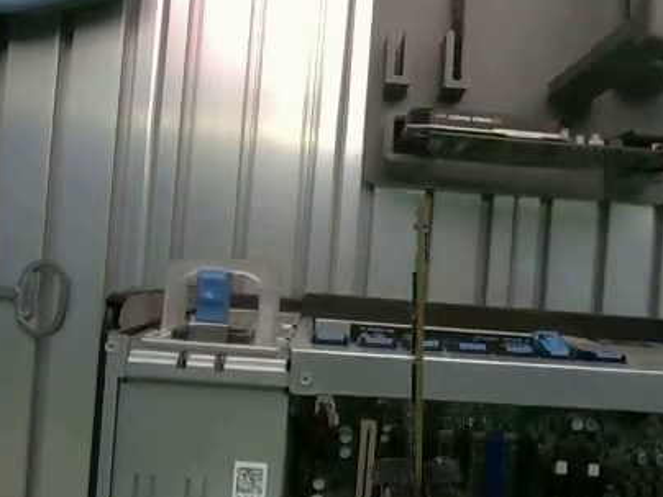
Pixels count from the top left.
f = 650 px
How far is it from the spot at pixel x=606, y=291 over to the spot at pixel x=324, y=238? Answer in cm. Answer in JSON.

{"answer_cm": 19.2}

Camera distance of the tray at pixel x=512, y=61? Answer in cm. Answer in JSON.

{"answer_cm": 41.8}

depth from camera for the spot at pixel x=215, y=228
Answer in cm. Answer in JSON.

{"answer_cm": 42.0}

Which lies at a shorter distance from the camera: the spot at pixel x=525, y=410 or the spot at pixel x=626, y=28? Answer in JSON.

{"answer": "spot at pixel x=626, y=28"}

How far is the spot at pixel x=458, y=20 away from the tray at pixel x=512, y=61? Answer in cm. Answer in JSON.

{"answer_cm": 4.6}

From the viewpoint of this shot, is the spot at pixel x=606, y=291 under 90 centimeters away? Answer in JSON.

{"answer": true}

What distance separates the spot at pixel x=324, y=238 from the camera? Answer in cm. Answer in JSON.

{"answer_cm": 42.1}

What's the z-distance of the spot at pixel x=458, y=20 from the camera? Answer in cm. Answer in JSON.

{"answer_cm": 40.5}

